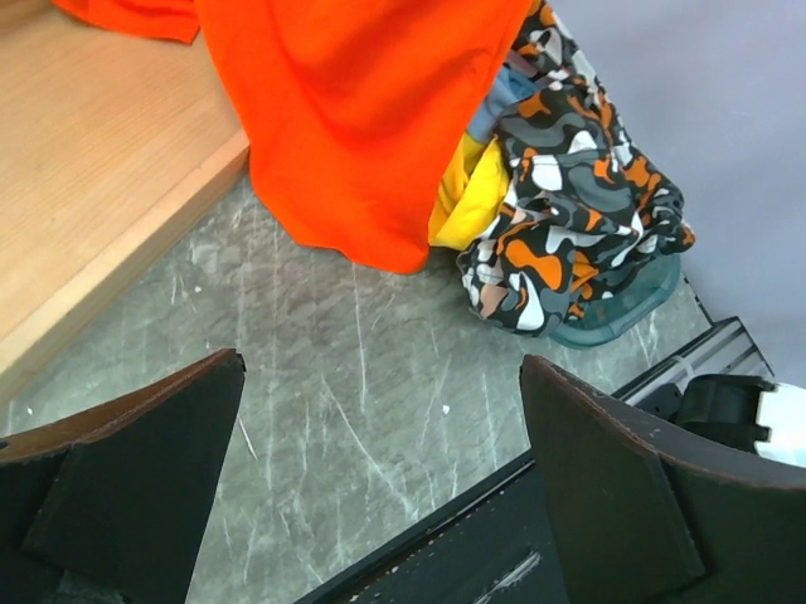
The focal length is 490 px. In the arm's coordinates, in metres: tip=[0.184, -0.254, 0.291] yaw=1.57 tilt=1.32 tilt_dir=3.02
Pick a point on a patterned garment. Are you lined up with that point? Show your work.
Patterned garment: at (588, 213)
Going straight down, the gripper lands at: (244, 456)
Offset right in the picture: about 0.201 m
Offset up in the picture: about 0.169 m
Picture right, in the arm's axes = (cos(yaw), sin(yaw)) = (cos(1.57), sin(1.57)) = (0.001, 1.000)
Picture up, in the arm's axes = (-sin(yaw), cos(yaw)) = (-1.000, 0.001)
Move = offset right * picture right + offset up * picture up = 0.201 * (0.001, 1.000) + 0.169 * (-1.000, 0.001) = (-0.169, 0.201) m
Target = tip + move = (0.184, -0.254) + (-0.169, 0.201) = (0.015, -0.053) m
Length of the move = sqrt((-0.169)^2 + 0.201^2) = 0.263 m
Lined up (within 0.02 m)? 0.263 >= 0.02, so no
